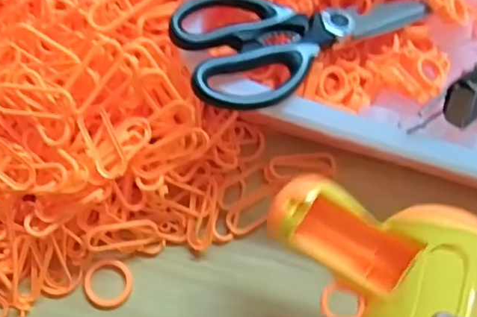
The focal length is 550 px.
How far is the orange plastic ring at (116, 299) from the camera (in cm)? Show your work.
Opposite edges: (107, 259), (107, 310)
Actual span ≈ 3.7 cm
Span in the image = 310 − 259 = 51 px
Depth = focal length × actual span / span in the image = 550 × 3.7 / 51 = 39.9 cm
